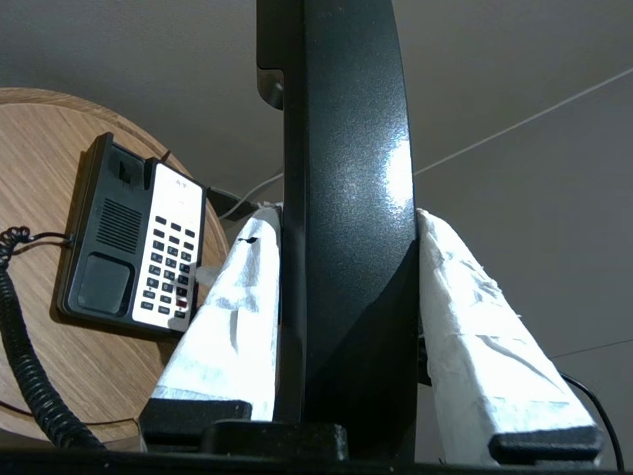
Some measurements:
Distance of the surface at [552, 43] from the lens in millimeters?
It's roughly 772 mm from the lens.
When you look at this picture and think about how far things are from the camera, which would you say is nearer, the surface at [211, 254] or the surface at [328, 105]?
The surface at [328, 105] is the nearer one.
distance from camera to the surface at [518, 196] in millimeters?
Its depth is about 963 mm.
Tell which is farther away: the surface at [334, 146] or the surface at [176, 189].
Probably the surface at [176, 189].
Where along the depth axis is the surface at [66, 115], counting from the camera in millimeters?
Its depth is about 501 mm.
